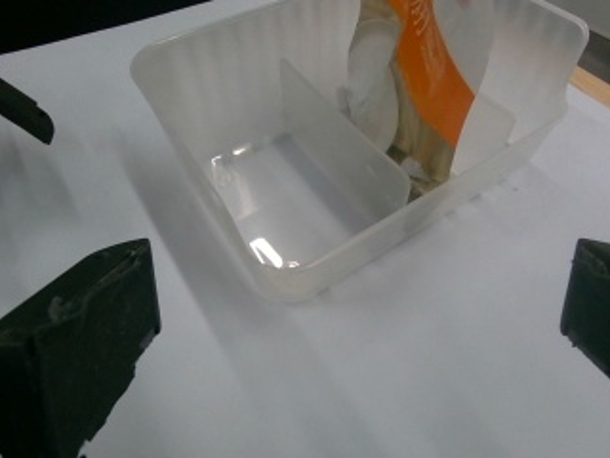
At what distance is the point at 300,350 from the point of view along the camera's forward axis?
220 mm

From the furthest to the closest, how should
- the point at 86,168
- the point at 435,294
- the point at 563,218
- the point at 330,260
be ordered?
the point at 86,168
the point at 563,218
the point at 435,294
the point at 330,260

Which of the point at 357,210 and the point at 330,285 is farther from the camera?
the point at 357,210

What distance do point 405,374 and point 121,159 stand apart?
0.791ft

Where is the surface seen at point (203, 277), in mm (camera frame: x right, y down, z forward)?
(-60, 29, 247)

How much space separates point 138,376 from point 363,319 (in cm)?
12.1

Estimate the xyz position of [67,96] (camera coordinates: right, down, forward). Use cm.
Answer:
(-19.6, -10.9, 34.9)

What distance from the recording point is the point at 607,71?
1.40m

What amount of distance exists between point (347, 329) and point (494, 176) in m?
0.14

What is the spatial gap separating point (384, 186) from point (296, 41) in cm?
12.0

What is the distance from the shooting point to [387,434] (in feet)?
0.64

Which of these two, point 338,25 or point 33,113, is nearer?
point 33,113

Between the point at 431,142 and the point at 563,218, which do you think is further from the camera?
the point at 563,218

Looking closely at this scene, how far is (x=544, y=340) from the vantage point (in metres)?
0.22

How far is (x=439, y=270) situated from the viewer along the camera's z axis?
9.62 inches

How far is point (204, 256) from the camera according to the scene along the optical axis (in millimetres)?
255

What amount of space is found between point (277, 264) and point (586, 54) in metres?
1.74

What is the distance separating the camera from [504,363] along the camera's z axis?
0.21m

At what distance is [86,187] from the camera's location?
29.0cm

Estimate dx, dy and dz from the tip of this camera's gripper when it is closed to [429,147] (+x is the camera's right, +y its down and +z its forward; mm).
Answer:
(50, -48, 97)

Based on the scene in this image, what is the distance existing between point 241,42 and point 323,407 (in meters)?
0.21

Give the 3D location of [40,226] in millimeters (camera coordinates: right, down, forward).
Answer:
(-169, -2, 272)

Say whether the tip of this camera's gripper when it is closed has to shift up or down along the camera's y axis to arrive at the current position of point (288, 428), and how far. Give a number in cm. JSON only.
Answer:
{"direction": "down", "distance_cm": 8.9}

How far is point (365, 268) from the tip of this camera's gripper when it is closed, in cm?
13.7

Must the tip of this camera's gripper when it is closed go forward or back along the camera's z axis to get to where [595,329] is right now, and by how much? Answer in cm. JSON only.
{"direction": "back", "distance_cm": 3.8}

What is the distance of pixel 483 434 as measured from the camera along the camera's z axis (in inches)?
7.61

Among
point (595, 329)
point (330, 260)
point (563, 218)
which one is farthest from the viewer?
point (563, 218)
